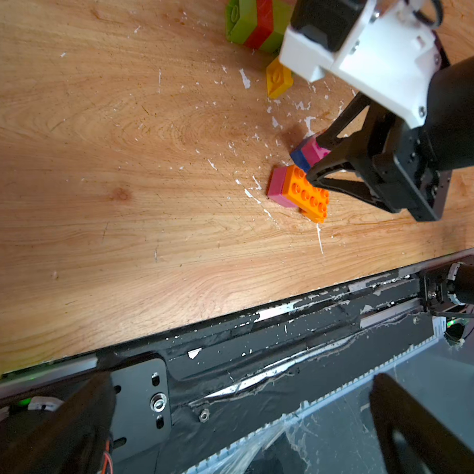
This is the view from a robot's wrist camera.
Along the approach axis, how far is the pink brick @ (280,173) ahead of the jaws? 23.2 centimeters.
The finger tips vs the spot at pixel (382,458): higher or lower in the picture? Higher.
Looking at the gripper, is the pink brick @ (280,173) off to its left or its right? Right.
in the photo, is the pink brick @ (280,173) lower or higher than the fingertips Higher.
